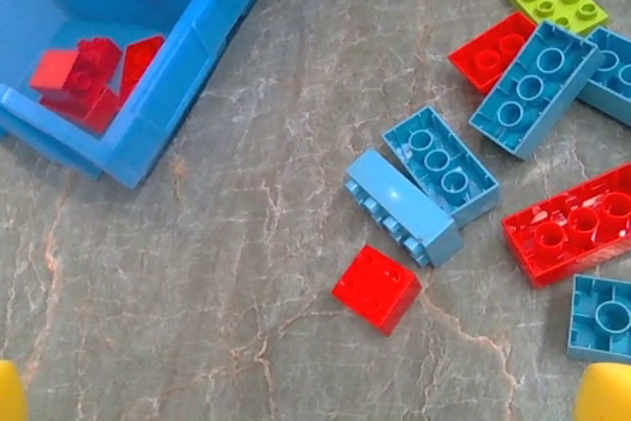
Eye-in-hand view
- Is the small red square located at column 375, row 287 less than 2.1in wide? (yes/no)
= Yes
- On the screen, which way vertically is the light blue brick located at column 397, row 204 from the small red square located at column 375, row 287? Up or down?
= up
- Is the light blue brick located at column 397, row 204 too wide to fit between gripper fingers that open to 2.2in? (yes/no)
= No
